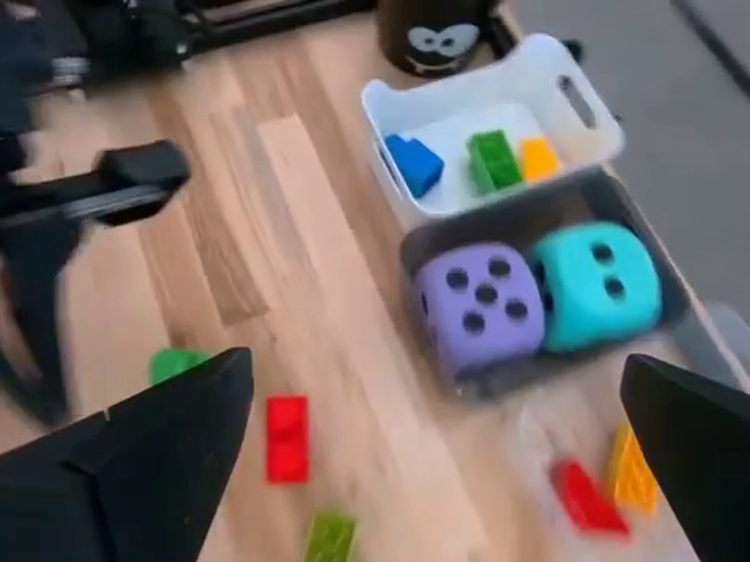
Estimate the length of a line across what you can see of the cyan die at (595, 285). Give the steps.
Actual size: about 8.7 cm
Endpoints: (583, 225), (606, 339)
Size in the image = sqrt((606 - 583)^2 + (339 - 225)^2) = 116 px
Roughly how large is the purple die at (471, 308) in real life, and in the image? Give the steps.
Actual size: about 8.4 cm
Endpoints: (424, 323), (536, 288)
Size in the image = sqrt((536 - 424)^2 + (323 - 288)^2) = 117 px
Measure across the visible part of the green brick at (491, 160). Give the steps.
Actual size: about 3.7 cm
Endpoints: (472, 167), (512, 153)
Size in the image = sqrt((512 - 472)^2 + (167 - 153)^2) = 42 px
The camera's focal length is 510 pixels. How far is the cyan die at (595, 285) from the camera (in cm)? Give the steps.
Distance from the camera = focal length * actual size / size in the image = 510 * 8.7 / 116 = 38.2 cm
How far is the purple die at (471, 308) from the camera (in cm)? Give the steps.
Distance from the camera = focal length * actual size / size in the image = 510 * 8.4 / 117 = 36.6 cm
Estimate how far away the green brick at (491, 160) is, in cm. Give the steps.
Distance from the camera = focal length * actual size / size in the image = 510 * 3.7 / 42 = 44.9 cm
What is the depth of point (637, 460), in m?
0.382
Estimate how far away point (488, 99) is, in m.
0.499
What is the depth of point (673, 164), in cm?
164.9
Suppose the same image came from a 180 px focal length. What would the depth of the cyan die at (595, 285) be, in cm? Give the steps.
Distance from the camera = focal length * actual size / size in the image = 180 * 8.7 / 116 = 13.5 cm
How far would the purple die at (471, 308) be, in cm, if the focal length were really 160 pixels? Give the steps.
Distance from the camera = focal length * actual size / size in the image = 160 * 8.4 / 117 = 11.5 cm
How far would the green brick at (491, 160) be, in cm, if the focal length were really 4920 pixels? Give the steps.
Distance from the camera = focal length * actual size / size in the image = 4920 * 3.7 / 42 = 433.4 cm
